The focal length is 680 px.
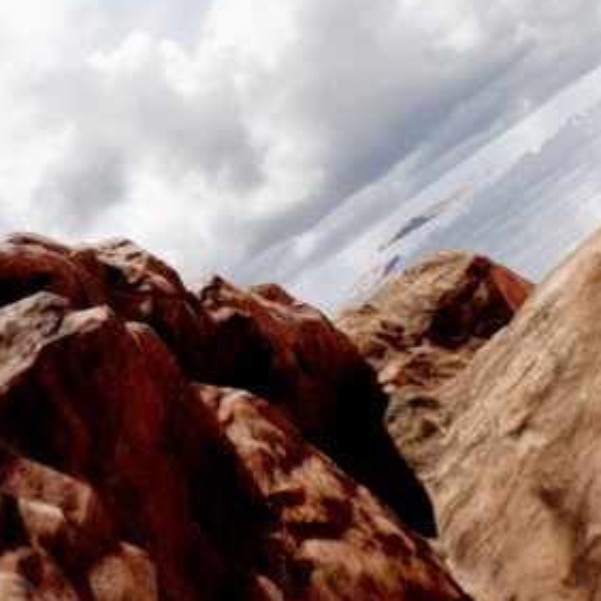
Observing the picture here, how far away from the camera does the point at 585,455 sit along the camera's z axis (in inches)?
448

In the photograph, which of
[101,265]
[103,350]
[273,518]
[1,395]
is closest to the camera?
[1,395]

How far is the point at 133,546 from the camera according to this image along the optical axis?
7286mm

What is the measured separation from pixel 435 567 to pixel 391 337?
15.7 meters

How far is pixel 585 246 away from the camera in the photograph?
17.0 m

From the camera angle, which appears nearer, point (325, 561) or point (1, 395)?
point (1, 395)

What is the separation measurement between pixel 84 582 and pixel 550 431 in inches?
403

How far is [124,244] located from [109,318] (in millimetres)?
11563

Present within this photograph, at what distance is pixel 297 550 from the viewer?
10.7 meters

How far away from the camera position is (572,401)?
42.3ft

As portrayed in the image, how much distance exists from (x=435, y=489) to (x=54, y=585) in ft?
44.7

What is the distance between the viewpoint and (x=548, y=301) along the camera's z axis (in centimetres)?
1664

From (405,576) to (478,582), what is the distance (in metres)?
2.64

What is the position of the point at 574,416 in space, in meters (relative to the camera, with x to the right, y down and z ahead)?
(4.70, 2.01, 12.52)

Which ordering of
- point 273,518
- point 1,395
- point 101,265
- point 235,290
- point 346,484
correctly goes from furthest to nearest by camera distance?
point 235,290 → point 101,265 → point 346,484 → point 273,518 → point 1,395

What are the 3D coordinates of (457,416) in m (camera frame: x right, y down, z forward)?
(4.00, 3.03, 18.47)

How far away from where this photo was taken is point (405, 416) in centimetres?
1976

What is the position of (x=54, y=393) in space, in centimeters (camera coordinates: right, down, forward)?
(-349, 130, 932)

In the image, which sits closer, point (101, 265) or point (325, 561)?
point (325, 561)

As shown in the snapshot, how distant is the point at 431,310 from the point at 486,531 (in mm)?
15155

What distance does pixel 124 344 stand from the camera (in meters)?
11.0

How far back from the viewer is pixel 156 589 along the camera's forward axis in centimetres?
666

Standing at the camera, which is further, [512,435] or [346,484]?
[512,435]
